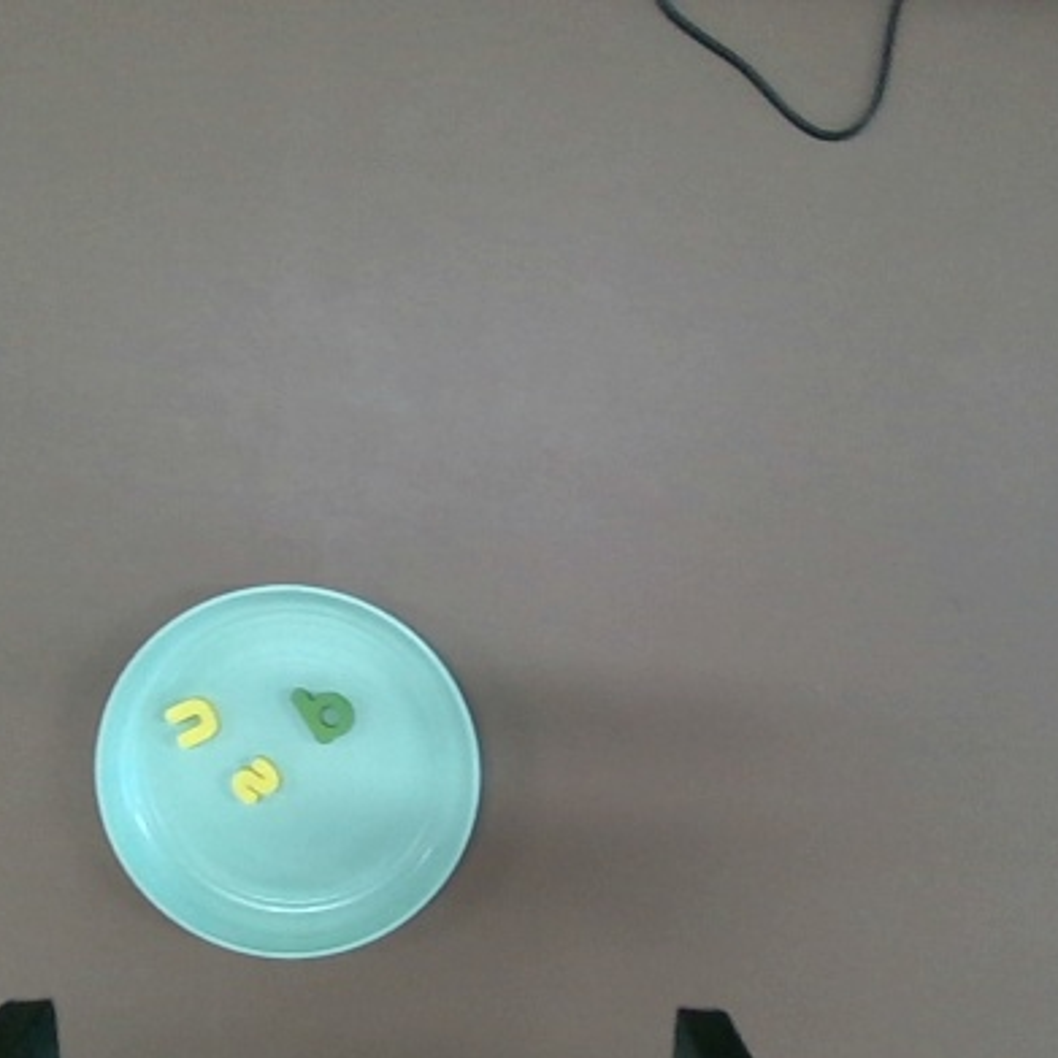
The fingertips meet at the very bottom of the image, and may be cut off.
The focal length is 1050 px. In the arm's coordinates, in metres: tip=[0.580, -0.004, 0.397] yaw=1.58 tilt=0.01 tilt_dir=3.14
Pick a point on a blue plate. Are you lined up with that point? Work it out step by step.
Blue plate: at (285, 745)
Where the gripper would land: (417, 688)
Gap right in the picture ≈ -0.071 m
Gap up in the picture ≈ -0.030 m
Picture right, in the arm's axes = (cos(yaw), sin(yaw)) = (cos(1.58), sin(1.58)) = (-0.009, 1.000)
Picture up, in the arm's axes = (-sin(yaw), cos(yaw)) = (-1.000, -0.009)
Move = gap right × picture right + gap up × picture up = -0.071 × (-0.009, 1.000) + (-0.030) × (-1.000, -0.009) = (0.031, -0.071) m
Goal = tip + move = (0.580, -0.004) + (0.031, -0.071) = (0.611, -0.075) m
Distance to move = √(0.031² + (-0.071)²) = 0.077 m
Lined up (within 0.02 m)? 0.077 ≥ 0.02, so no
